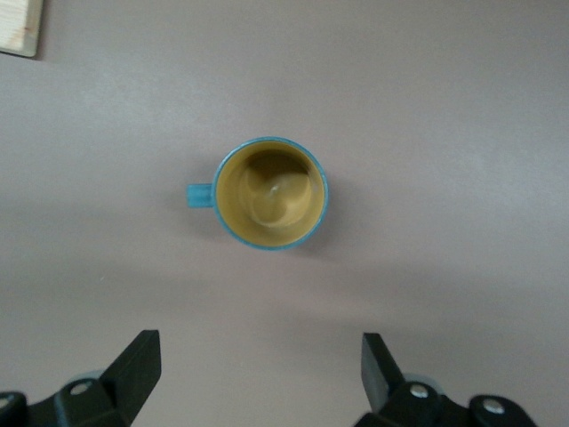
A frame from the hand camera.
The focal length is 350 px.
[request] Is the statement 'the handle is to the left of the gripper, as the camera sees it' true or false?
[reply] true
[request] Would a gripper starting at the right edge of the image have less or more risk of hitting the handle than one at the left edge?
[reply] less
